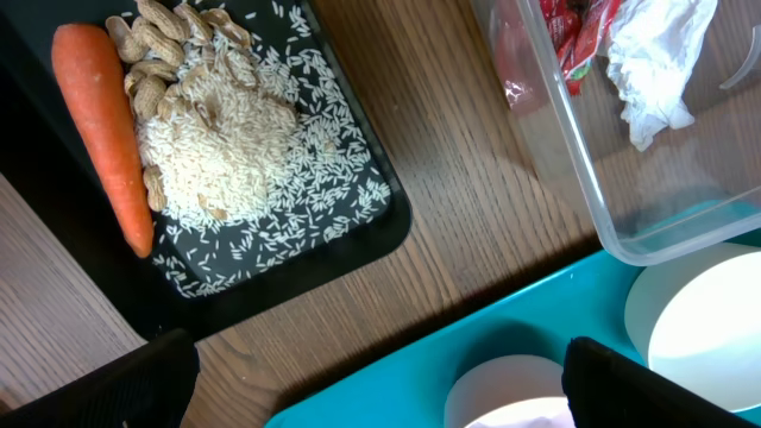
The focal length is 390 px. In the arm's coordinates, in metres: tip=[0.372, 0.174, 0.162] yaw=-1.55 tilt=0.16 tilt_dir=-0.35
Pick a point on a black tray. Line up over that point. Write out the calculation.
Black tray: pixel (45, 167)
Going straight down, the gripper lands at: (366, 190)
Gap right in the picture ≈ -0.188 m
Gap up in the picture ≈ 0.018 m
Picture right, in the arm's axes = (cos(yaw), sin(yaw)) = (cos(-1.55), sin(-1.55)) = (0.021, -1.000)
Picture up, in the arm's axes = (-sin(yaw), cos(yaw)) = (1.000, 0.021)
Move = gap right * picture right + gap up * picture up = -0.188 * (0.021, -1.000) + 0.018 * (1.000, 0.021) = (0.014, 0.188) m
New position = tip + move = (0.372, 0.174) + (0.014, 0.188) = (0.386, 0.362) m
Distance to move = sqrt(0.014^2 + 0.188^2) = 0.189 m
Lined up before moving (within 0.02 m)? 0.189 >= 0.02, so no
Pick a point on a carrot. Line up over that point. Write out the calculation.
Carrot: pixel (88, 71)
Going straight down, the gripper lands at: (366, 190)
Gap right in the picture ≈ -0.145 m
Gap up in the picture ≈ 0.071 m
Picture right, in the arm's axes = (cos(yaw), sin(yaw)) = (cos(-1.55), sin(-1.55)) = (0.021, -1.000)
Picture up, in the arm's axes = (-sin(yaw), cos(yaw)) = (1.000, 0.021)
Move = gap right * picture right + gap up * picture up = -0.145 * (0.021, -1.000) + 0.071 * (1.000, 0.021) = (0.068, 0.146) m
New position = tip + move = (0.372, 0.174) + (0.068, 0.146) = (0.440, 0.320) m
Distance to move = sqrt(0.068^2 + 0.146^2) = 0.161 m
Lined up before moving (within 0.02 m)? 0.161 >= 0.02, so no
